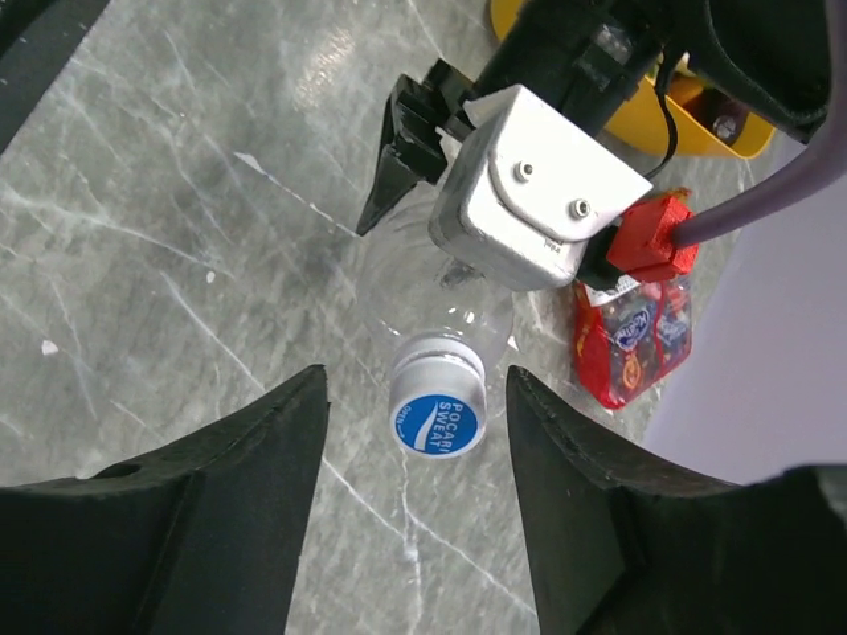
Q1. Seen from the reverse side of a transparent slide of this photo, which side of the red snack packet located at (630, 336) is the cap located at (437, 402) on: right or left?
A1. Right

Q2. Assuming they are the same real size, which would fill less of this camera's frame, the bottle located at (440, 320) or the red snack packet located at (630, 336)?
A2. The red snack packet

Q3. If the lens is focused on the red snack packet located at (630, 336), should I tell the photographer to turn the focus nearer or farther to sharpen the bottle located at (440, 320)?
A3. Nearer

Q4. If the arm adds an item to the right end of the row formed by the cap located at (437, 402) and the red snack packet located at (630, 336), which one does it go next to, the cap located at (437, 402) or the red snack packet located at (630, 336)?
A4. The red snack packet

